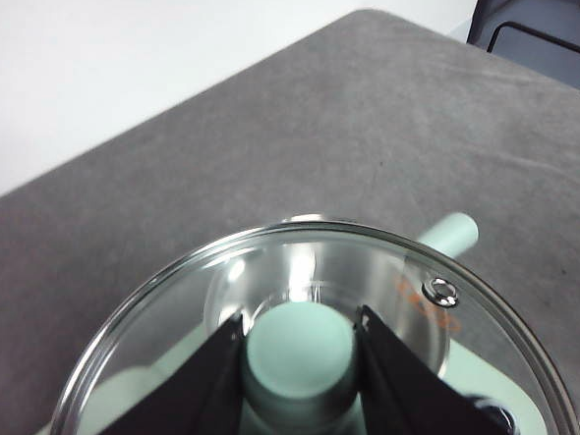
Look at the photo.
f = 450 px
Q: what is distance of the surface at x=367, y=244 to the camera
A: 0.184 m
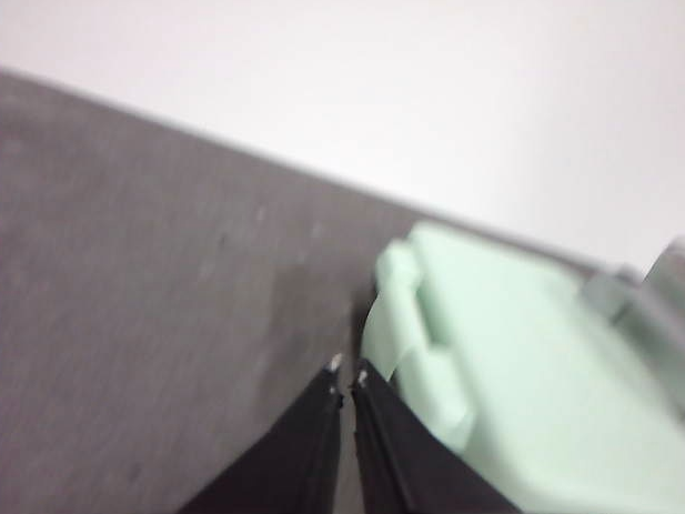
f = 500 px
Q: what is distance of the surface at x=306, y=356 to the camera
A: 0.363 m
